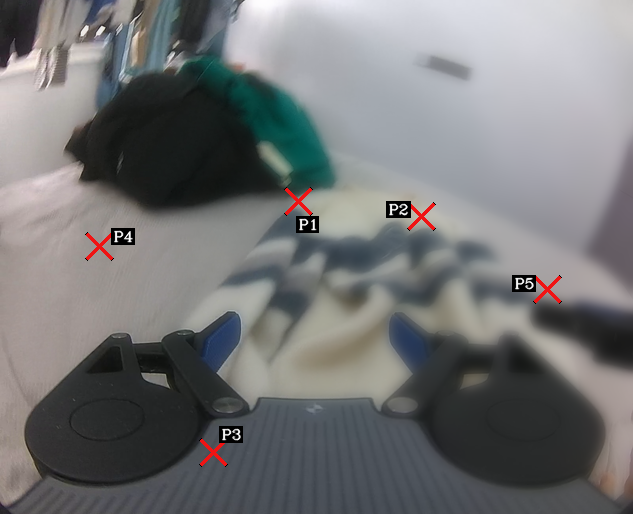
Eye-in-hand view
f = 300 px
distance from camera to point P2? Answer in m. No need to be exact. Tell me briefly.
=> Measured from the camera, point P2 is 0.53 m away.
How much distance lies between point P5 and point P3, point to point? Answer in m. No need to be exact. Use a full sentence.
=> The actual distance between point P5 and point P3 is close to 0.61 m.
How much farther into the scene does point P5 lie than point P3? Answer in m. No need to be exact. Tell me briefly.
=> Depth-wise, point P5 exceeds point P3 by 0.39 m.
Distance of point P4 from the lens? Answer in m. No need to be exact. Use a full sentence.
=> The distance from the camera to point P4 comes out to 0.31 m.
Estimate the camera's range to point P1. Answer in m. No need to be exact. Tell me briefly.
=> The depth of point P1 is 0.48 m.
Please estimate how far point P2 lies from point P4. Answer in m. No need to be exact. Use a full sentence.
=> The vector from point P2 to point P4 has a length of 0.53 m.
